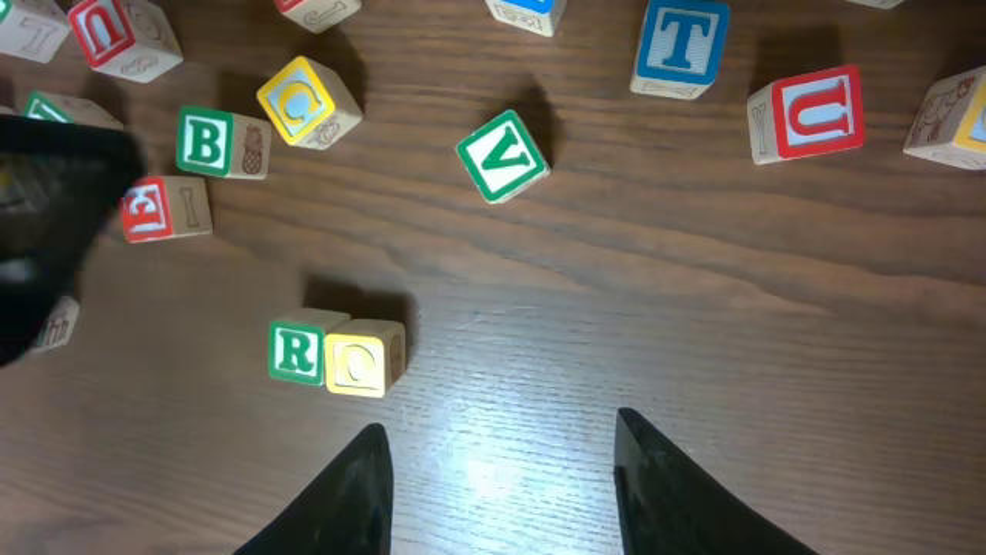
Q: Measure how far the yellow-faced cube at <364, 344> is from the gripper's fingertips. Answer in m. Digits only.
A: 0.153
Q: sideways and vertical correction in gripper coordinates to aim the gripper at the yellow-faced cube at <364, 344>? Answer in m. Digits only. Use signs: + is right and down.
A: -0.059, 0.057
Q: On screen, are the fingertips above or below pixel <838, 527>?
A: above
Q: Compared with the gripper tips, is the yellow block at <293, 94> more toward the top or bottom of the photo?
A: top
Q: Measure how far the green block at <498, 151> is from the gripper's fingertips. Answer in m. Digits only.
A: 0.146
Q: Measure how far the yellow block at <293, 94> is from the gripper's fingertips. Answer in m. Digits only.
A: 0.196
